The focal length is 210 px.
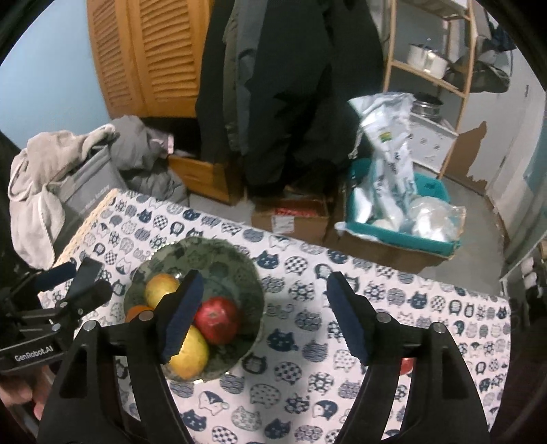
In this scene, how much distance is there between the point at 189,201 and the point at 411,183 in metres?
0.947

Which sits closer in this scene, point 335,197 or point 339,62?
point 339,62

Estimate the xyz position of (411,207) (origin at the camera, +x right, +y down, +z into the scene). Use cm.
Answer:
(38.2, -3.4, 45.4)

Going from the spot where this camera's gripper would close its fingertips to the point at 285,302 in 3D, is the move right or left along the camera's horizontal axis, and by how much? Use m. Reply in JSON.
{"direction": "right", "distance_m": 0.032}

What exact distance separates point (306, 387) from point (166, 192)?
900 mm

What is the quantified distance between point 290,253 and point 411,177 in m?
0.466

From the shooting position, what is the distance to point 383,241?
0.453 meters

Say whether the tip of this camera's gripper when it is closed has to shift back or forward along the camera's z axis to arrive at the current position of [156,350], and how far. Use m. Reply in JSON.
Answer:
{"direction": "back", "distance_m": 0.070}

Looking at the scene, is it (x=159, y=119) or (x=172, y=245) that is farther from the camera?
(x=159, y=119)

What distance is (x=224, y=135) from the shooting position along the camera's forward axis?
22.59 inches

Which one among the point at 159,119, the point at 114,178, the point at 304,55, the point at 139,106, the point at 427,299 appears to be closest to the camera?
the point at 427,299

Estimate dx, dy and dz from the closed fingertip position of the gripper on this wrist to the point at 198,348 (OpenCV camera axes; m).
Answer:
(-0.084, 0.122, 0.089)

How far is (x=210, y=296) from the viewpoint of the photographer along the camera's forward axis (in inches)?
13.36

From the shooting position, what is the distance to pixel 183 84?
22.58 inches

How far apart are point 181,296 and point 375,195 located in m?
0.528

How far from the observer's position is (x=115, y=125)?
2.039 feet

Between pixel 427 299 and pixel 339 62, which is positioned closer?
pixel 427 299

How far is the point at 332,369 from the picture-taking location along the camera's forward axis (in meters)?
0.246

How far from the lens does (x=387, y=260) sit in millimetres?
502

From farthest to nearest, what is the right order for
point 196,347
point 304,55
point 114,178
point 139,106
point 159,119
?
point 159,119 → point 139,106 → point 114,178 → point 304,55 → point 196,347

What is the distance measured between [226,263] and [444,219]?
1.823 ft

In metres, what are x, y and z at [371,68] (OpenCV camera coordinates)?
(0.301, -0.429, 0.423)

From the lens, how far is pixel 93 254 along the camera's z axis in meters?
0.380

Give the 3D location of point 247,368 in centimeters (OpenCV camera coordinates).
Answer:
(-2.4, 21.1, 24.7)

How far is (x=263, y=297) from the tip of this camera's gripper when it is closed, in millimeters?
179

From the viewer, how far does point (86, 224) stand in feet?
1.374

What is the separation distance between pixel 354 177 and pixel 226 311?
459 mm
